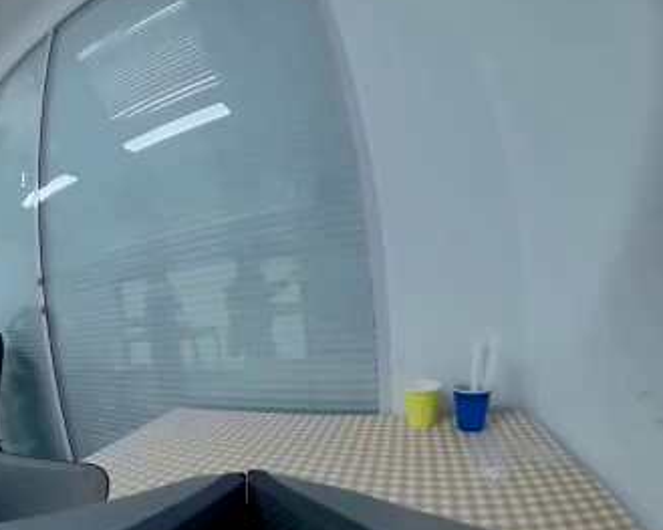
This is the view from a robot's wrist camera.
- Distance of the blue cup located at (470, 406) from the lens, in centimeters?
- 49 centimeters, roughly.
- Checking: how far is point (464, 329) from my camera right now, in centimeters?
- 58 centimeters.
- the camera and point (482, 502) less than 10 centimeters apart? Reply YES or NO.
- NO.
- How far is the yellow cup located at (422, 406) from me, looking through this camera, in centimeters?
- About 52 centimeters from the camera.
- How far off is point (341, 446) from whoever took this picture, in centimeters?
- Roughly 46 centimeters.
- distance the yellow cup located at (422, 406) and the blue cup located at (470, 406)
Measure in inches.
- Around 3 inches.
